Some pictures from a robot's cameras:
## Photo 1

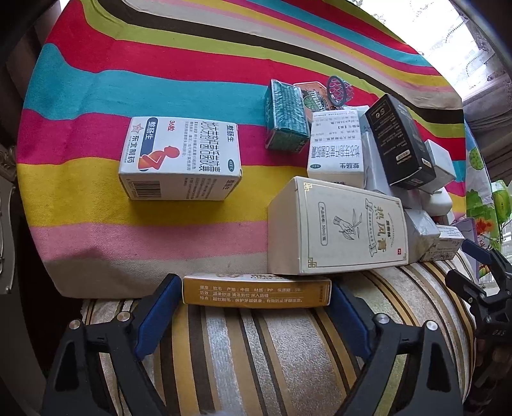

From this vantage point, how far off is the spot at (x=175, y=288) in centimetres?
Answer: I'd say 10.0 cm.
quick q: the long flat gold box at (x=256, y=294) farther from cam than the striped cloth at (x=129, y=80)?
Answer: no
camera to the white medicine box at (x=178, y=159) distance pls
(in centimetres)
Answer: 9.3 cm from the camera.
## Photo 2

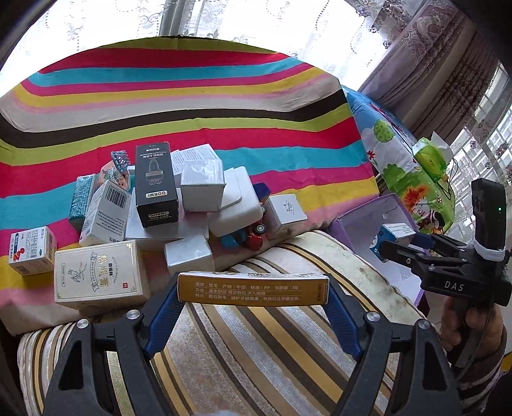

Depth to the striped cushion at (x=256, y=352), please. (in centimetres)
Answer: I'd say 11.4 cm.
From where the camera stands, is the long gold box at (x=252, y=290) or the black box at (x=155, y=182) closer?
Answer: Should be the long gold box.
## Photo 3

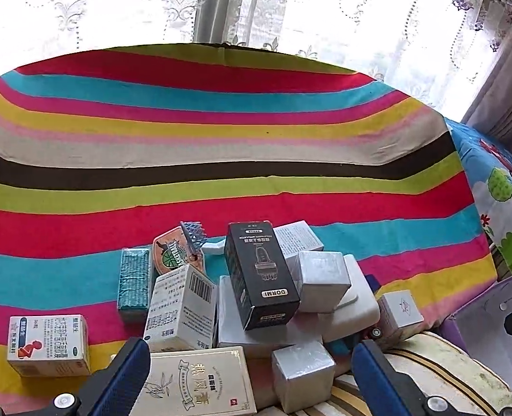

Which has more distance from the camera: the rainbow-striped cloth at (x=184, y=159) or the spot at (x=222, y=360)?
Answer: The rainbow-striped cloth at (x=184, y=159), it's more distant.
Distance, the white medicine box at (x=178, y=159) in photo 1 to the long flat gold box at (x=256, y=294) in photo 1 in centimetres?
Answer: They're about 7.9 cm apart.
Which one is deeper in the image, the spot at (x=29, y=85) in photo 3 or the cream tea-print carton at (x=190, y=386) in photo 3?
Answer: That's the spot at (x=29, y=85) in photo 3.
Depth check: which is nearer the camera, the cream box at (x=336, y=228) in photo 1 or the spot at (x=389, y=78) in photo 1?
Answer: The cream box at (x=336, y=228) in photo 1 is in front.
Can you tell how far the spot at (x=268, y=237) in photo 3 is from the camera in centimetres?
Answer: The spot at (x=268, y=237) in photo 3 sits about 24.7 cm away.
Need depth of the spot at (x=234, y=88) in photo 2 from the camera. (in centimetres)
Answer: I'd estimate 46.6 cm.
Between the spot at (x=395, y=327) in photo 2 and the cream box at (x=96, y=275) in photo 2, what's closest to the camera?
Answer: Looks like the spot at (x=395, y=327) in photo 2.
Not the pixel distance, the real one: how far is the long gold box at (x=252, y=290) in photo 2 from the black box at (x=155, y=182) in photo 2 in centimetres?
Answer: approx 13.2 cm
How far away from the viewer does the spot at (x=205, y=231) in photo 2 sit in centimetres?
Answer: Roughly 19.8 cm.
